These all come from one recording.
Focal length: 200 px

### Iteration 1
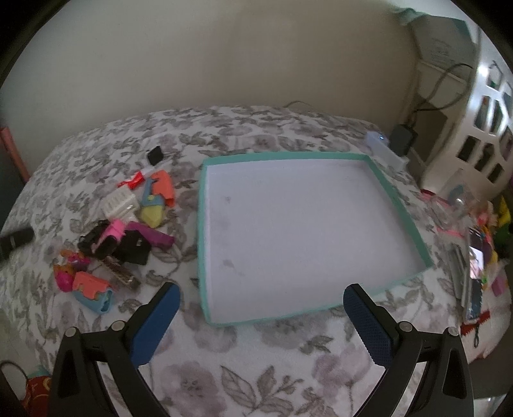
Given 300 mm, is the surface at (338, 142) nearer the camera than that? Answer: no
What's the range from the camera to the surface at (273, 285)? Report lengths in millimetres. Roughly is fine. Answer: 208

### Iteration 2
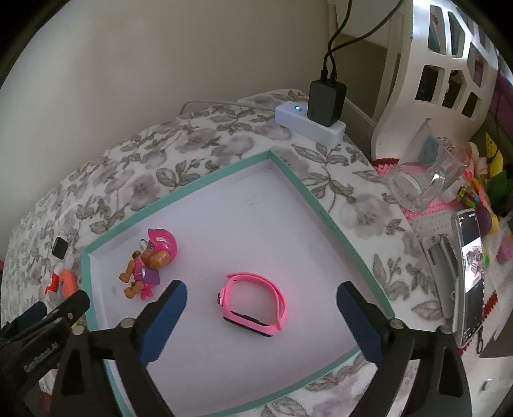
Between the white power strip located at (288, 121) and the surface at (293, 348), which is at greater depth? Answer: white power strip located at (288, 121)

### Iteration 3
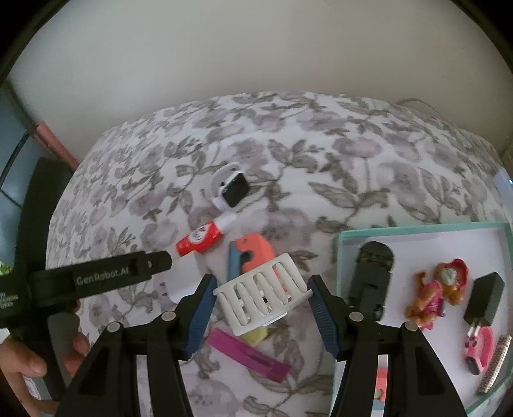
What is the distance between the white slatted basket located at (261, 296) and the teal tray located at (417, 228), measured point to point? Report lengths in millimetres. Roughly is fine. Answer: 157
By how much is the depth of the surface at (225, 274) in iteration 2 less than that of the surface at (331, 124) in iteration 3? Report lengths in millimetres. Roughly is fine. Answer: 67

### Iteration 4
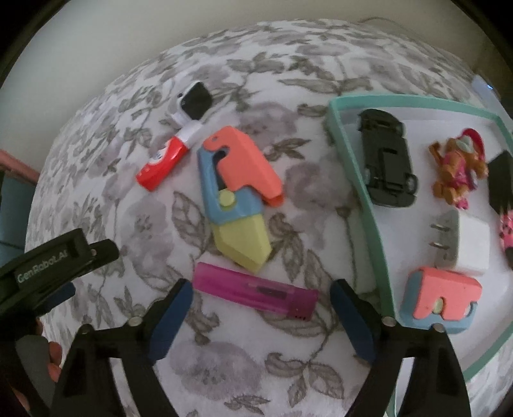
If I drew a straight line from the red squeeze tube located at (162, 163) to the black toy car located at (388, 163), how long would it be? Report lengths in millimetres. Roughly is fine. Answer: 165
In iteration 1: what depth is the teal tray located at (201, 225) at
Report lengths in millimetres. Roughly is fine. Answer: 219
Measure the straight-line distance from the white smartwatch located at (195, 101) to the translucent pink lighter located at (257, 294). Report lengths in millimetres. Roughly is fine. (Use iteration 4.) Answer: 174

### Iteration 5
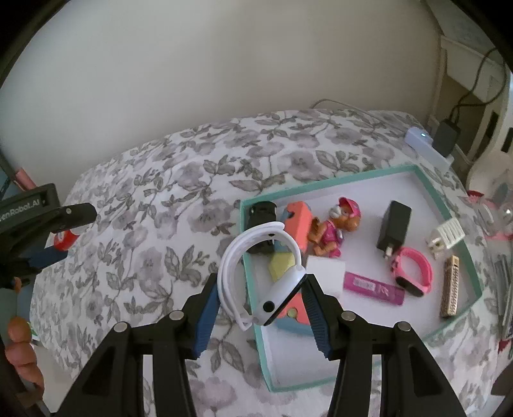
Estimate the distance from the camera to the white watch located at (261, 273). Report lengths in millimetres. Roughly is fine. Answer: 234
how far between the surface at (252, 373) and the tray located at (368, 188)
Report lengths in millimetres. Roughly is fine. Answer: 293
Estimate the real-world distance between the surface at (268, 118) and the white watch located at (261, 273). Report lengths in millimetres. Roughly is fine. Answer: 361
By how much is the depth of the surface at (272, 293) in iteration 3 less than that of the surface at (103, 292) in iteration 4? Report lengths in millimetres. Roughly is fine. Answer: 47
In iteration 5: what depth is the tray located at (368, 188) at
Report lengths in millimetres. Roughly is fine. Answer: 262
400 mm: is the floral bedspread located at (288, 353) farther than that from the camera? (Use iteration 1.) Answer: no
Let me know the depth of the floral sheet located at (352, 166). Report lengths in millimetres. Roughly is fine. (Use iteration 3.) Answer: 217
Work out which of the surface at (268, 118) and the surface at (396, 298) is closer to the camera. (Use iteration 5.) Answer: surface at (396, 298)
